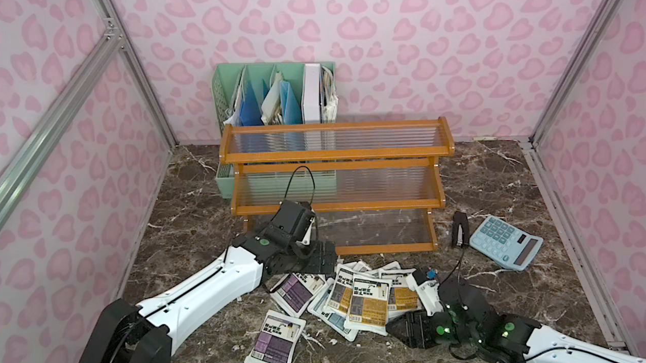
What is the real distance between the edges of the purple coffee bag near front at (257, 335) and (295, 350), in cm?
8.9
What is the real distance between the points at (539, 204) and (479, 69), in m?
0.419
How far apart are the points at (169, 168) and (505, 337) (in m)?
1.006
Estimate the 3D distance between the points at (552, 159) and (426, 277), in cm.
72.1
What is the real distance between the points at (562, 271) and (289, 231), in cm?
71.4
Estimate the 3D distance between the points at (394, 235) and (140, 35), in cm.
84.7
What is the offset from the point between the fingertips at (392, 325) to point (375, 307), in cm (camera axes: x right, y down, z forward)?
-3.1, -2.6, 3.3
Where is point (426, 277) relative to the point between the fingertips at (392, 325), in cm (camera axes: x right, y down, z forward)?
6.2, -11.2, -4.2
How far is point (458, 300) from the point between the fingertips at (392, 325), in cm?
22.7
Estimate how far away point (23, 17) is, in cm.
70.2
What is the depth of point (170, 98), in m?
1.147
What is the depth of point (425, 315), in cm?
73.2
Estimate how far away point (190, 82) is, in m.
1.105
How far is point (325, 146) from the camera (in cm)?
103.2
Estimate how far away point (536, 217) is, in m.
1.048
